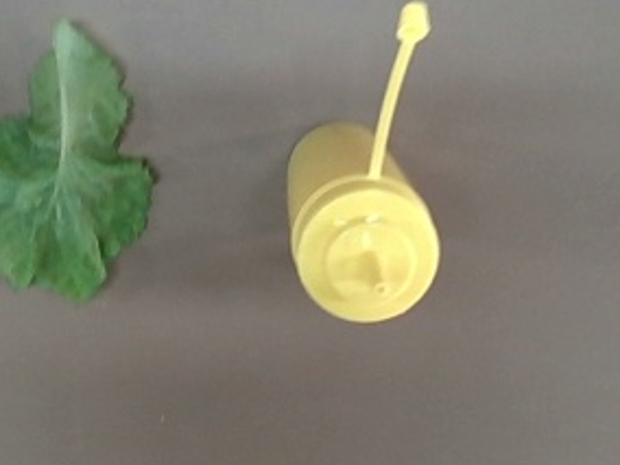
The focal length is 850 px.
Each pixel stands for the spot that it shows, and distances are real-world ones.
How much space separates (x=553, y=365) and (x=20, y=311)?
0.354 metres

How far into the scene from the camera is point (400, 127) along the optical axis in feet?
1.714

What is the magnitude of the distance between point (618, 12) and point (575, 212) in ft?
0.402

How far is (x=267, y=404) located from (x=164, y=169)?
0.175 metres

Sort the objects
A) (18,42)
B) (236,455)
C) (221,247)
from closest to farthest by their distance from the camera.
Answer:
(18,42)
(221,247)
(236,455)

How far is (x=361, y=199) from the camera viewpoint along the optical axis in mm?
368

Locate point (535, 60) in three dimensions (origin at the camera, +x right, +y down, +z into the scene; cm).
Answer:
(13.3, -10.3, 51.5)

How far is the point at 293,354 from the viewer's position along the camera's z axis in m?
0.563

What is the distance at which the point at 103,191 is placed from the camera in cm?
51.3

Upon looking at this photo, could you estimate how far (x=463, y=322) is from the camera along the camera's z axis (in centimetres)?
56.2

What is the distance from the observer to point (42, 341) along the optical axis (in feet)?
1.811

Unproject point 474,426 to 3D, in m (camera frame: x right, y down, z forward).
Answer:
(0.110, 0.132, 0.584)

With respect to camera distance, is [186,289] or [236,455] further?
[236,455]

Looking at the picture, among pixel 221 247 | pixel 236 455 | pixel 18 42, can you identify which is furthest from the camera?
pixel 236 455

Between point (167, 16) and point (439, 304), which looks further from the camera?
point (439, 304)

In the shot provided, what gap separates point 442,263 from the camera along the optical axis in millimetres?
549

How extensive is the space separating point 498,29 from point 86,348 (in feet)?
1.081

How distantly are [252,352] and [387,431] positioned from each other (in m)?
0.109

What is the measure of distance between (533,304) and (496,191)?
8.1 cm

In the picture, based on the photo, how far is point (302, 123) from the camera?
0.520 meters

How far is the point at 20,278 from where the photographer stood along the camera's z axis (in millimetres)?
528

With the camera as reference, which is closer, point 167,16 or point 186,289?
point 167,16

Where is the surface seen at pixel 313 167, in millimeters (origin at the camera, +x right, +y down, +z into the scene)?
(1, -34, 445)
